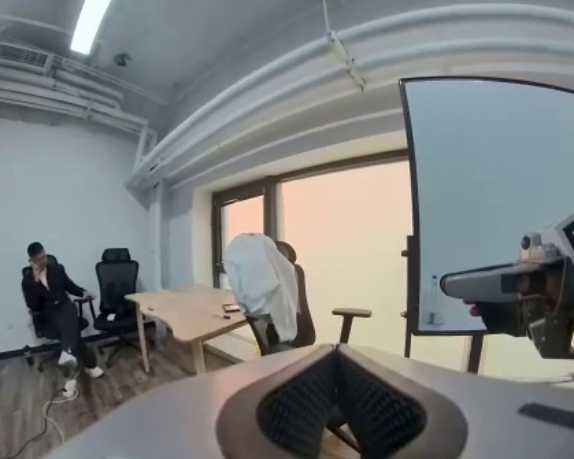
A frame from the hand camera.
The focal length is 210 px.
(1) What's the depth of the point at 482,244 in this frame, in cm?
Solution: 44.6 cm.
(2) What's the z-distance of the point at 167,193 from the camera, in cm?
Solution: 273.3 cm.
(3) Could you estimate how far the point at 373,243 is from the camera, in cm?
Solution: 140.8 cm.
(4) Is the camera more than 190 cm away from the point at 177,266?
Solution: Yep.
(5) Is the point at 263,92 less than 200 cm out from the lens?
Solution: Yep.
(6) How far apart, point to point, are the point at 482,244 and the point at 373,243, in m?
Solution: 0.964 m.
